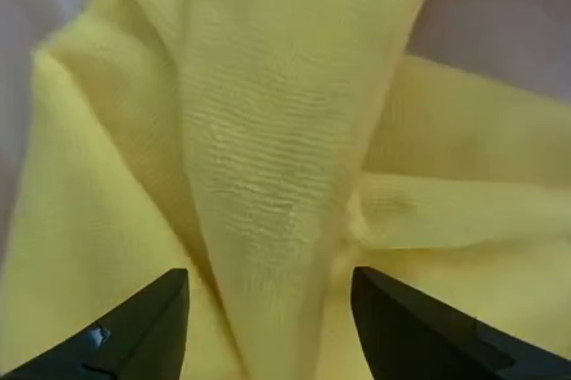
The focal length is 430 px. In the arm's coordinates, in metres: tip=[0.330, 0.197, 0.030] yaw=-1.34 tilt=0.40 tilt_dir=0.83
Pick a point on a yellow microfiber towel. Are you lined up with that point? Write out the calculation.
Yellow microfiber towel: pixel (267, 154)
Going straight down, the gripper lands at: (282, 287)
Error right in the picture: about -0.003 m
Error up in the picture: about 0.034 m
Picture right, in the arm's axes = (cos(yaw), sin(yaw)) = (cos(-1.34), sin(-1.34)) = (0.229, -0.973)
Picture up, in the arm's axes = (-sin(yaw), cos(yaw)) = (0.973, 0.229)
Move = error right * picture right + error up * picture up = -0.003 * (0.229, -0.973) + 0.034 * (0.973, 0.229) = (0.032, 0.011) m
Goal = tip + move = (0.330, 0.197) + (0.032, 0.011) = (0.362, 0.208) m
Length of the move = sqrt(0.032^2 + 0.011^2) = 0.034 m
Lined up (within 0.02 m)? 0.034 >= 0.02, so no
